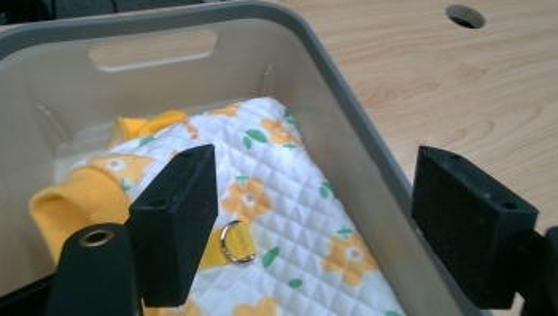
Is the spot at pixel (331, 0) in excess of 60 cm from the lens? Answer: no
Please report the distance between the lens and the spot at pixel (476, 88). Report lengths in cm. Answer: Around 34.4 cm.
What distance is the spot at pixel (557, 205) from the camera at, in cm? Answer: I'd say 27.4 cm.
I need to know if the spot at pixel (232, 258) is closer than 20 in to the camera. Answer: yes
